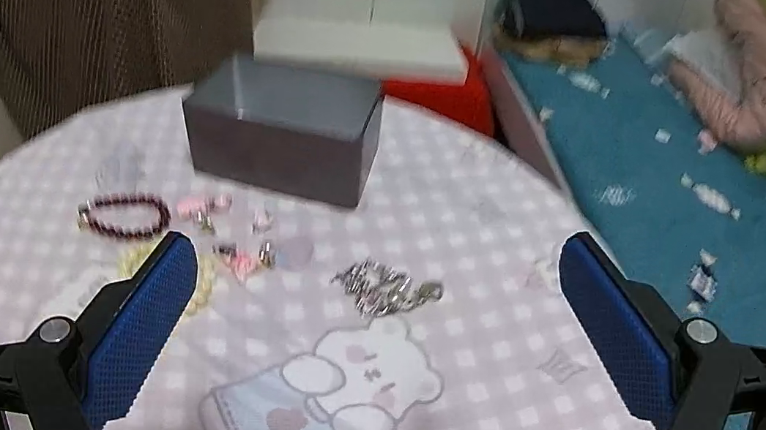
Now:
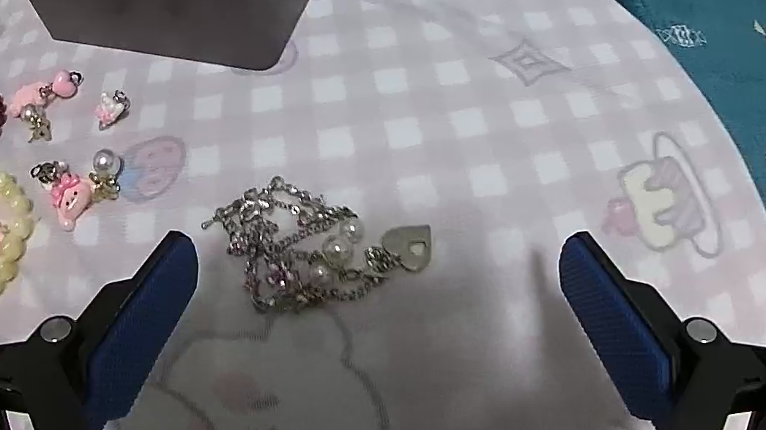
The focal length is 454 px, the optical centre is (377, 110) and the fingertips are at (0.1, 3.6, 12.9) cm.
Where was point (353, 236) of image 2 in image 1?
[407, 285]
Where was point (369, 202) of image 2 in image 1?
[412, 271]
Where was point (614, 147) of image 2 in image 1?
[531, 250]
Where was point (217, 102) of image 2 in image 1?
[326, 223]
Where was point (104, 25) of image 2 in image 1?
[244, 173]
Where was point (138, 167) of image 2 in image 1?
[284, 252]
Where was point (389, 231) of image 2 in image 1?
[422, 283]
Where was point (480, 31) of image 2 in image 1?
[461, 195]
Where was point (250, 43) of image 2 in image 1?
[347, 195]
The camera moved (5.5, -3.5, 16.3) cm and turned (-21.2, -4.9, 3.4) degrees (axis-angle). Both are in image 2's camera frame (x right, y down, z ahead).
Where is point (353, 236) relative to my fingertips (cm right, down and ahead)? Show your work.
Same point in image 1: (407, 285)
Lens distortion: too large to triangulate
Depth by eye ≈ 13.7 cm
Right of the camera = (x − centre x) × depth / focal length = (353 − 377) × 13.7 / 454 = -0.7 cm
Down from the camera = (y − centre y) × depth / focal length = (236 − 110) × 13.7 / 454 = 3.8 cm
Offset = (right, down, depth) − fingertips = (-0.7, 3.8, 13.7) − (0.1, 3.6, 12.9) = (-0.8, 0.2, 0.8) cm
If I closed now, would that point be between the fingertips? maybe
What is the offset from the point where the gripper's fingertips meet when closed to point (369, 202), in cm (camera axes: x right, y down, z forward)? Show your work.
Same point in image 1: (412, 271)
Lens distortion: too large to triangulate
Depth by eye ≈ 14.4 cm
Right of the camera = (x − centre x) × depth / focal length = (369 − 377) × 14.4 / 454 = -0.3 cm
Down from the camera = (y − centre y) × depth / focal length = (202 − 110) × 14.4 / 454 = 2.9 cm
Offset = (right, down, depth) − fingertips = (-0.3, 2.9, 14.4) − (0.1, 3.6, 12.9) = (-0.4, -0.7, 1.5) cm
If I closed now, would that point be between the fingertips? no
